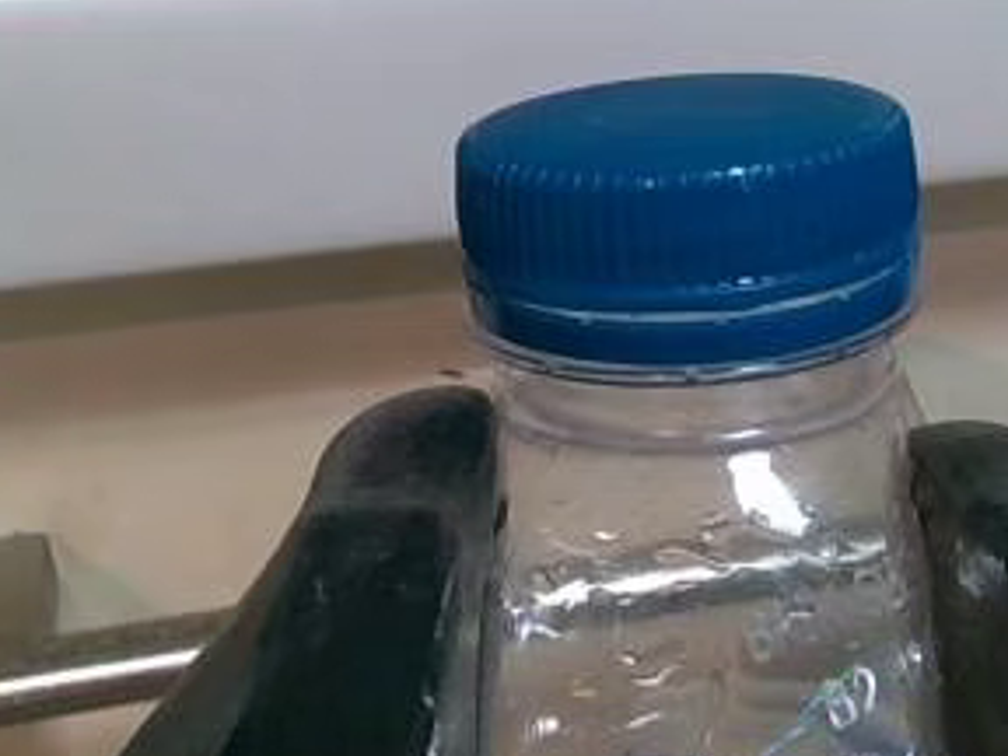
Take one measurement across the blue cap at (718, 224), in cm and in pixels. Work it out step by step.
Physical size ~ 2.8 cm
Opposite edges: (460, 224), (915, 224)
Size in pixels = 915 - 460 = 455 px
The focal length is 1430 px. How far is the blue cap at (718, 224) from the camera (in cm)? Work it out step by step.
Depth = focal length * physical size / size in pixels = 1430 * 2.8 / 455 = 8.8 cm
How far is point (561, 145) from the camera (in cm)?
8.7
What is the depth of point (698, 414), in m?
0.088
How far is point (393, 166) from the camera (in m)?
0.162
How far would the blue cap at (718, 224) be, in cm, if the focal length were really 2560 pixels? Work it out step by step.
Depth = focal length * physical size / size in pixels = 2560 * 2.8 / 455 = 15.8 cm
